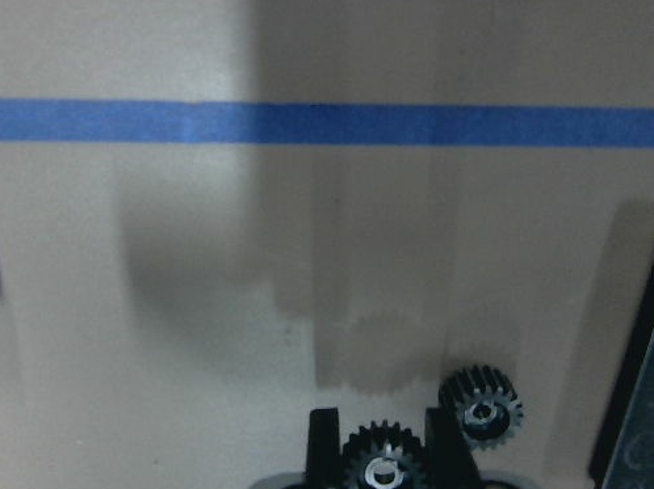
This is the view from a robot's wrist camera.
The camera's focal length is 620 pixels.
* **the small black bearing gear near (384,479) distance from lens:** 15 cm
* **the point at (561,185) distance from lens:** 16 cm
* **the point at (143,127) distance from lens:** 15 cm
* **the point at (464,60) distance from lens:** 14 cm
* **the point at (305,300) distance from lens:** 17 cm
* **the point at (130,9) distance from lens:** 14 cm
